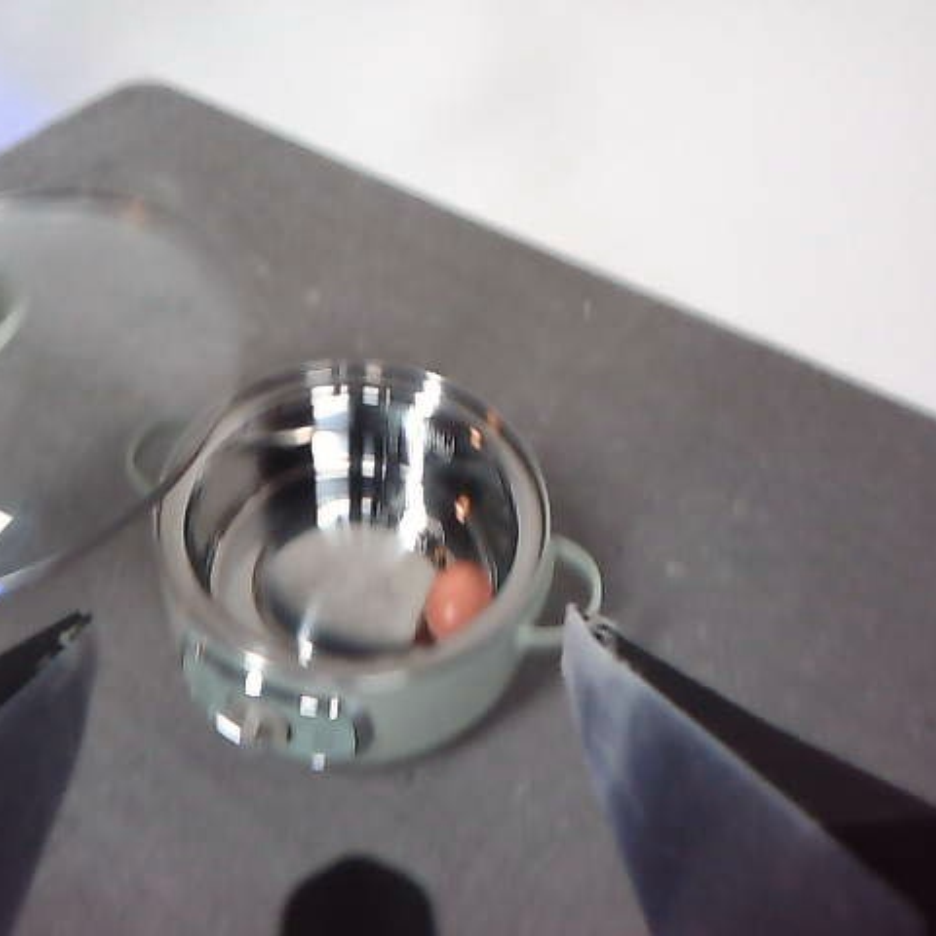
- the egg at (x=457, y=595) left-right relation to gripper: Right.
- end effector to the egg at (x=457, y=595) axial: 0.364 meters.
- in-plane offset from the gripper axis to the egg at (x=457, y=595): 0.069 meters right, 0.201 meters down.
